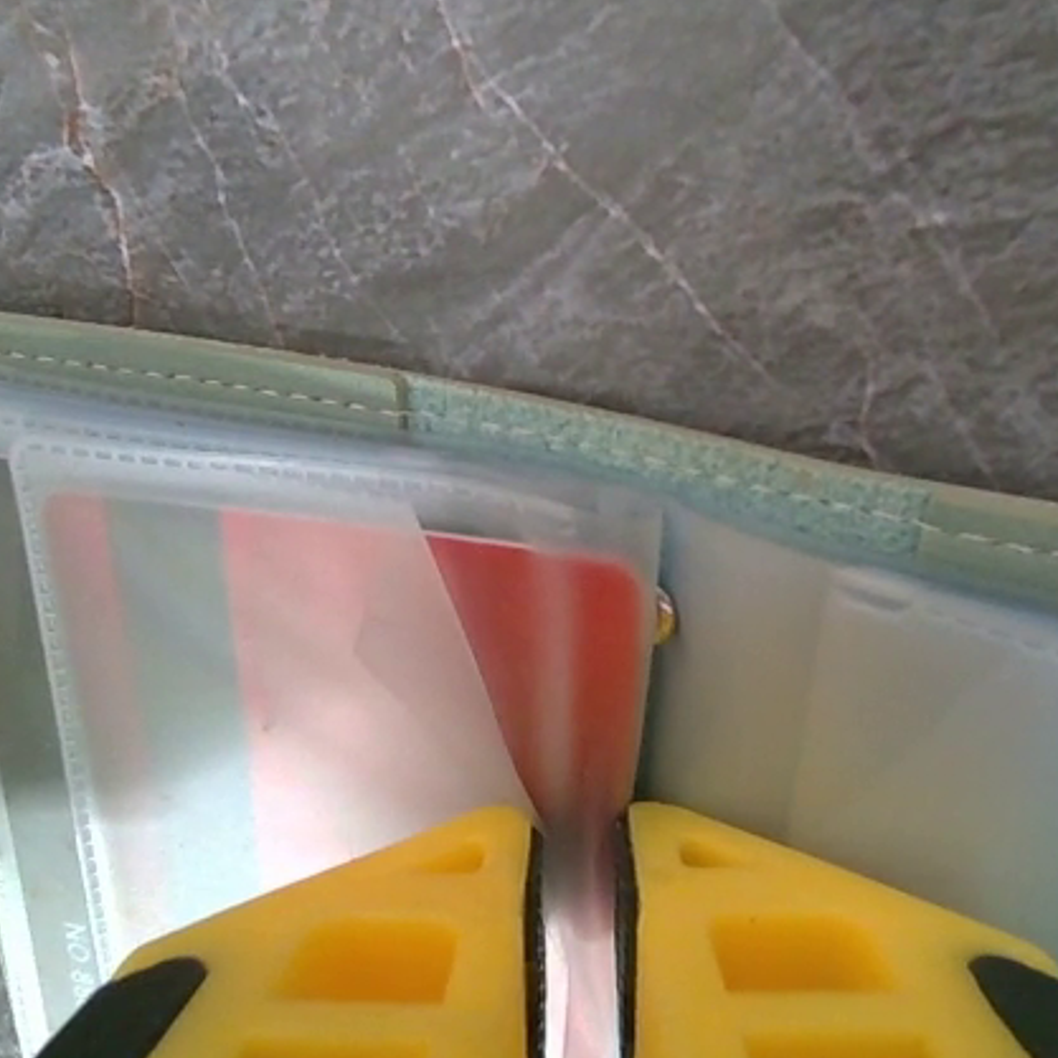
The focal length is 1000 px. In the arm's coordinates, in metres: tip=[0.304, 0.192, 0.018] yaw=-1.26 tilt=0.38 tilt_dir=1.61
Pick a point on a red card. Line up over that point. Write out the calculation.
Red card: at (549, 625)
Where the gripper would land: (587, 846)
Error right in the picture ≈ -0.002 m
Error up in the picture ≈ 0.026 m
Picture right, in the arm's axes = (cos(yaw), sin(yaw)) = (cos(-1.26), sin(-1.26)) = (0.306, -0.952)
Picture up, in the arm's axes = (-sin(yaw), cos(yaw)) = (0.952, 0.306)
Move = error right * picture right + error up * picture up = -0.002 * (0.306, -0.952) + 0.026 * (0.952, 0.306) = (0.024, 0.010) m
Goal = tip + move = (0.304, 0.192) + (0.024, 0.010) = (0.328, 0.202) m
Length of the move = sqrt(0.024^2 + 0.010^2) = 0.026 m
Lined up to begin with (within 0.02 m)? 0.026 >= 0.02, so no
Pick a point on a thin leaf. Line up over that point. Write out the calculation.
Thin leaf: at (579, 940)
Where the gripper would land: (587, 846)
Error right in the picture ≈ 0.001 m
Error up in the picture ≈ -0.008 m
Picture right, in the arm's axes = (cos(yaw), sin(yaw)) = (cos(-1.26), sin(-1.26)) = (0.306, -0.952)
Picture up, in the arm's axes = (-sin(yaw), cos(yaw)) = (0.952, 0.306)
Move = error right * picture right + error up * picture up = 0.001 * (0.306, -0.952) + (-0.008) * (0.952, 0.306) = (-0.007, -0.003) m
Goal = tip + move = (0.304, 0.192) + (-0.007, -0.003) = (0.297, 0.189) m
Length of the move = sqrt((-0.007)^2 + (-0.003)^2) = 0.008 m
Lined up to begin with (within 0.02 m)? 0.008 < 0.02, so yes
